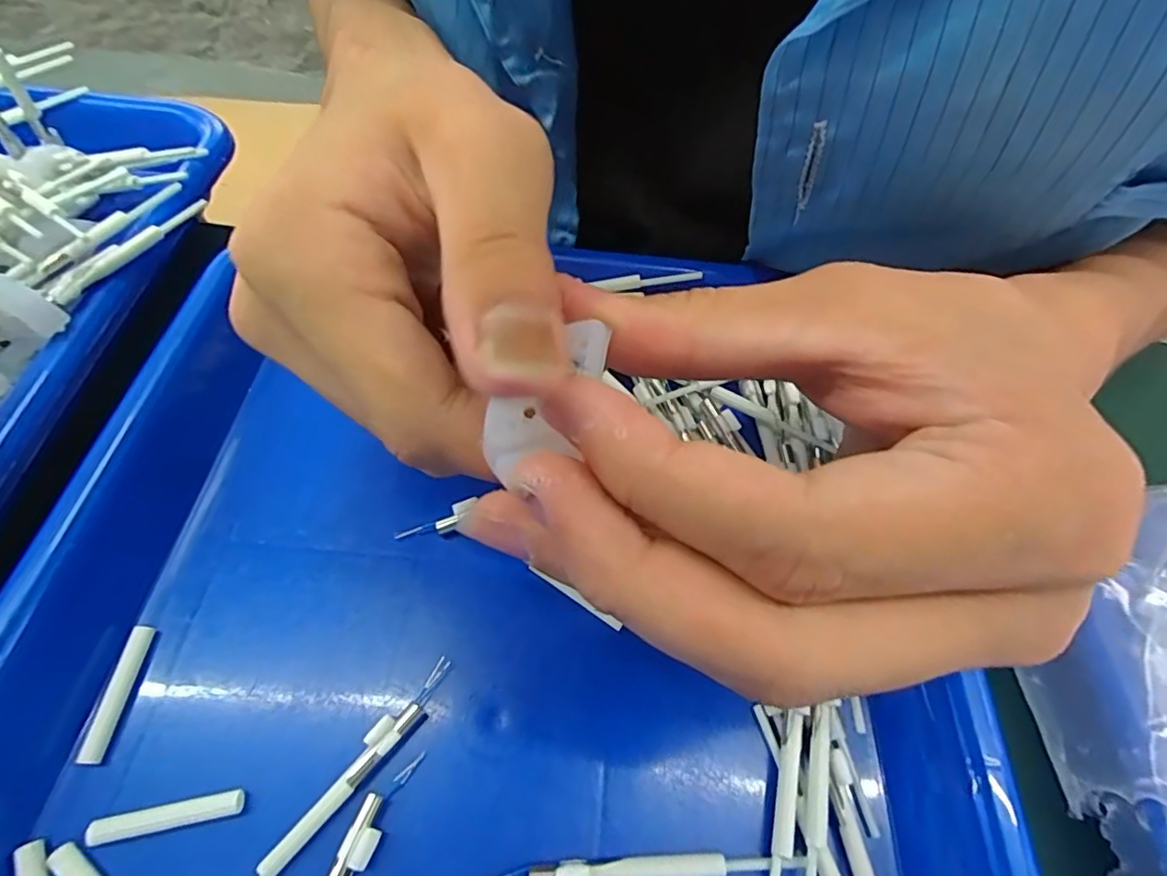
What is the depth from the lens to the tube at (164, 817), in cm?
14.2
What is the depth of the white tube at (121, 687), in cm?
15.6
